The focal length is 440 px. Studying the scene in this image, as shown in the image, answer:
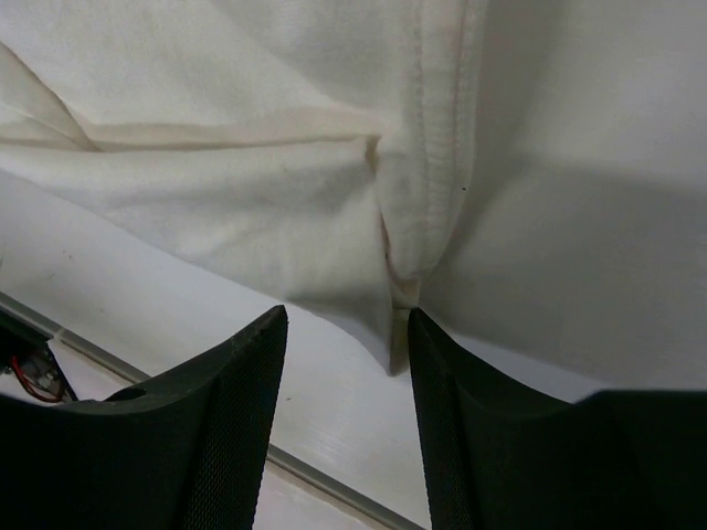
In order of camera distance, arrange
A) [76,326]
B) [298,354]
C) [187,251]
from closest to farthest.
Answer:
[187,251] < [298,354] < [76,326]

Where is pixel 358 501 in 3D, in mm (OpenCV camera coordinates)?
(-3, 132, 237)

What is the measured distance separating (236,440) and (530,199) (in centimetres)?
9.2

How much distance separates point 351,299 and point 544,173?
6.7cm

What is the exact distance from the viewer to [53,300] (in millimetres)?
307

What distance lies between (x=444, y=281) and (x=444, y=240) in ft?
0.07

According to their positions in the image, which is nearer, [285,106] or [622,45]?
[622,45]

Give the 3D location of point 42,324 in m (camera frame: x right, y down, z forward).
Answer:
(-0.253, 0.049, 0.338)

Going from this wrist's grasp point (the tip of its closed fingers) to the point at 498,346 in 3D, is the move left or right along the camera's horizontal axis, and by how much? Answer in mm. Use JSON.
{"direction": "right", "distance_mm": 50}

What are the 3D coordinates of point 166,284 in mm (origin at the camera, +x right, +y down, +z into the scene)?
(-101, 12, 221)

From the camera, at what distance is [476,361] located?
0.321ft

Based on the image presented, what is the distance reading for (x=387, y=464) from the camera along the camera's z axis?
20.9 cm

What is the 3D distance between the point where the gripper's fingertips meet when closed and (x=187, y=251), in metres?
0.06

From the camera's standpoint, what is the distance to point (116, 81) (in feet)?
0.43

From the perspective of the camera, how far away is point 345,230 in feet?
0.42

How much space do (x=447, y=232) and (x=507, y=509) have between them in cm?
7.5

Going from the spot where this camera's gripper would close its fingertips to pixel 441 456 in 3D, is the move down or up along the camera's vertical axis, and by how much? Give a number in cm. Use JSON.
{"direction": "down", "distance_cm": 2.0}

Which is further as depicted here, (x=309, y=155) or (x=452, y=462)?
(x=309, y=155)

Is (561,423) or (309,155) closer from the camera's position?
(561,423)

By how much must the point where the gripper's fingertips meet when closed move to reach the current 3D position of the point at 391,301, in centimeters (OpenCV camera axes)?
(1.5, -0.6, -1.1)

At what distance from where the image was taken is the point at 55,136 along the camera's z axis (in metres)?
0.15

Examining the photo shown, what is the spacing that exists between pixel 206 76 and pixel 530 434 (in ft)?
0.39

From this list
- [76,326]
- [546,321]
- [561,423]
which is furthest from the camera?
[76,326]

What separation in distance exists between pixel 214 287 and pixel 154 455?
15.1 cm

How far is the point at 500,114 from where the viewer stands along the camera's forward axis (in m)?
0.11

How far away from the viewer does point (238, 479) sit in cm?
9.4

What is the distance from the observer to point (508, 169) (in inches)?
4.39
